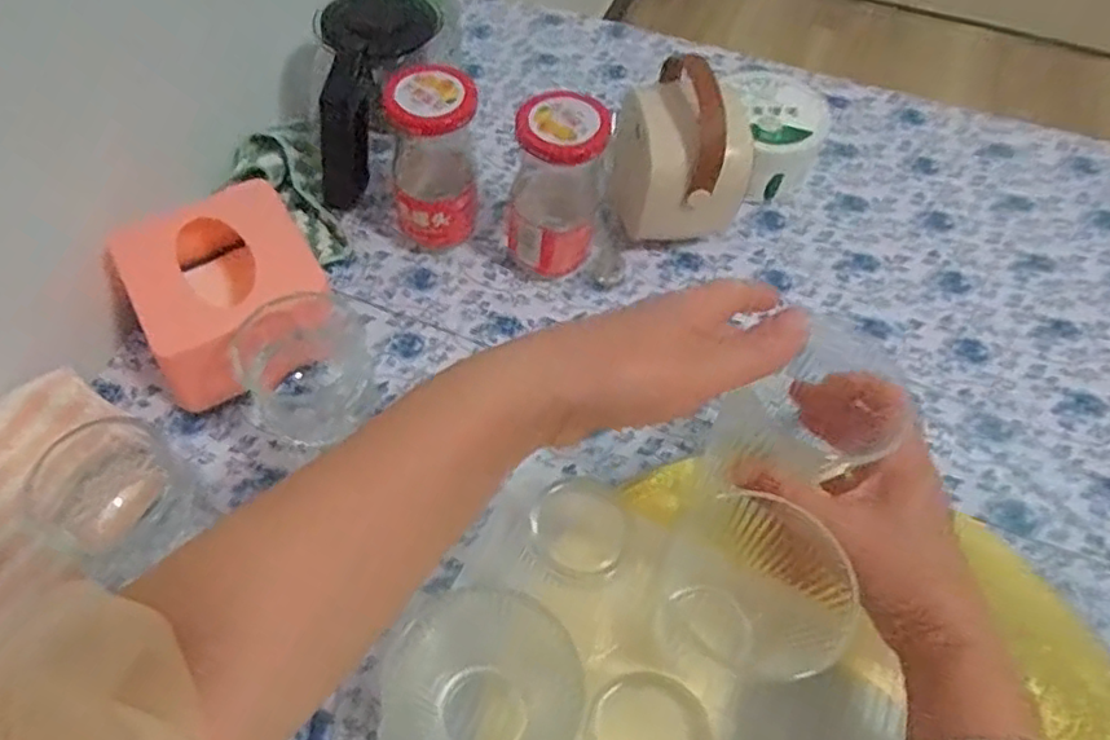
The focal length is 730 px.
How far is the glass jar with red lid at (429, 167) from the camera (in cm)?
50.5
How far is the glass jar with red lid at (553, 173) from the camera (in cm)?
49.1
